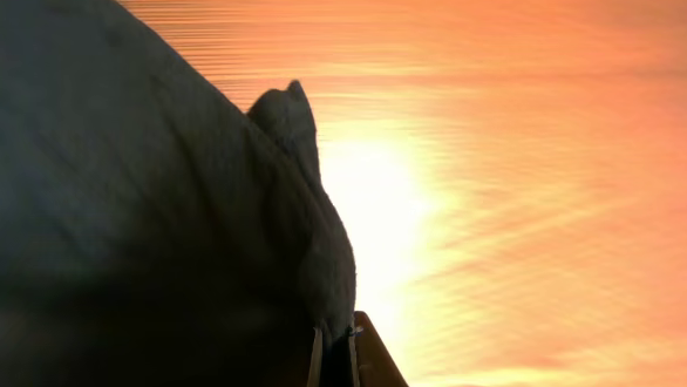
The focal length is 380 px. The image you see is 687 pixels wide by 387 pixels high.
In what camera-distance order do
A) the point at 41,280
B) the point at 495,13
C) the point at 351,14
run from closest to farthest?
the point at 41,280
the point at 351,14
the point at 495,13

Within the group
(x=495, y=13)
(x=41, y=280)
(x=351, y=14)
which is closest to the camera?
(x=41, y=280)

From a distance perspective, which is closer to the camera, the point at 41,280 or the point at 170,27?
the point at 41,280

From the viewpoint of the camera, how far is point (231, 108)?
0.814 ft

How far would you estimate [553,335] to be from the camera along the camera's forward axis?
26.9 cm

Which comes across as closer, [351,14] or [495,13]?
[351,14]

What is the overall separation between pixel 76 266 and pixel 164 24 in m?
0.17

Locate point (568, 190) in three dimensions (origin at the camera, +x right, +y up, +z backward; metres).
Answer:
(0.169, 0.002, -0.288)

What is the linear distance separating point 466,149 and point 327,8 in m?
0.14

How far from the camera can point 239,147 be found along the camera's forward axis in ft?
0.79

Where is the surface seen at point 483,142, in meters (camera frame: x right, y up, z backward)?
(0.103, 0.037, -0.281)

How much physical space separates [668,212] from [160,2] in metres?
0.41

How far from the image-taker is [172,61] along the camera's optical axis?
246 millimetres

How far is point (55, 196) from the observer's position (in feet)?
0.72

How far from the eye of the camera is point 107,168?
0.743 feet

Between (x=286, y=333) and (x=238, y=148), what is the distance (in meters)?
0.12

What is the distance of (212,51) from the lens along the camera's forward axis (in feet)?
0.83

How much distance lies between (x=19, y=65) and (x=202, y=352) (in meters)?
0.20

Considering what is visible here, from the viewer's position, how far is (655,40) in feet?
1.06

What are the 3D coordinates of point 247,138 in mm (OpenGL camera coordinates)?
(-62, 35, -245)

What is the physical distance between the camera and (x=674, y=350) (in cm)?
28.4

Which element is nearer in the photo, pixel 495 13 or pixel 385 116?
pixel 385 116

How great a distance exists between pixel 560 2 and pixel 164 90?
0.32 metres
